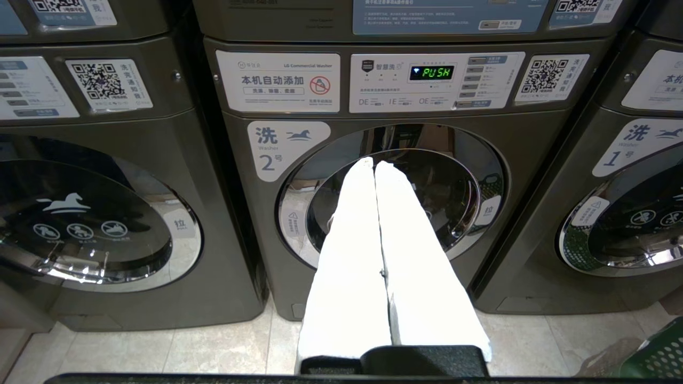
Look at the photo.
Prompt: How wide should I open the fingers to get around the drying-instruction label at [274, 81]? Roughly is fine.
Response: 0.10 metres.

Prompt: Need depth of the blue label at [382, 16] from the camera. Roughly is fine.
Response: 0.49 metres.

Prompt: Need depth of the drying-instruction label at [274, 81] from the camera. Roughly is fine.
Response: 0.56 metres.

Prompt: What is the Euclidean distance between the drying-instruction label at [274, 81] and the blue label at [382, 16]? Roughly is fine.
Response: 0.19 metres.

